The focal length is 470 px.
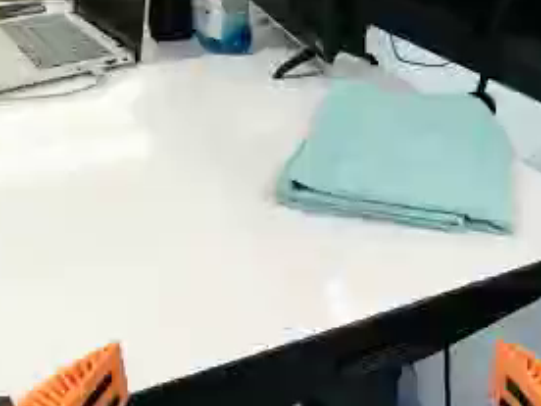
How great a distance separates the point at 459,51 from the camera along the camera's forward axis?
705mm

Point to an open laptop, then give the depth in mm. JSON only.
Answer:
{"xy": [51, 40], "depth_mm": 758}

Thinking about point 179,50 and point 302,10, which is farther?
point 179,50

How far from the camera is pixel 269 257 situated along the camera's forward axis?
1.102 ft

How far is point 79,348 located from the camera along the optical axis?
0.907ft

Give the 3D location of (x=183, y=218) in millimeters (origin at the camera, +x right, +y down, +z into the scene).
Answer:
(-69, 14, 382)

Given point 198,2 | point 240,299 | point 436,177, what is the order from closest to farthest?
point 240,299 < point 436,177 < point 198,2

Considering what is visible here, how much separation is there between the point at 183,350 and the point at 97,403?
114 mm

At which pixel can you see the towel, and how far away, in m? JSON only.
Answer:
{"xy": [404, 155], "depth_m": 0.426}

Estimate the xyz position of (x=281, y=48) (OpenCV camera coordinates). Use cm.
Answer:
(1.9, -23.7, 75.1)

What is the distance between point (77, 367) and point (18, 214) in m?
0.285

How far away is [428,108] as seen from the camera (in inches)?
20.24

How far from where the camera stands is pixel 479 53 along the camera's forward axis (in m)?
0.670

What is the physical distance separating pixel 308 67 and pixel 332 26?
0.375ft

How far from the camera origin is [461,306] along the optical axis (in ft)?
1.010

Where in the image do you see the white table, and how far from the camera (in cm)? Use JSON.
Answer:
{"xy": [108, 234], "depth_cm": 37.1}

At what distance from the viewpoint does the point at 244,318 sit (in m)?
0.288

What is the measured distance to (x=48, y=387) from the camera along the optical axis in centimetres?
14.7

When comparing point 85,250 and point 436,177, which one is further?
point 436,177

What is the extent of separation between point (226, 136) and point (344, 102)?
13.3 centimetres
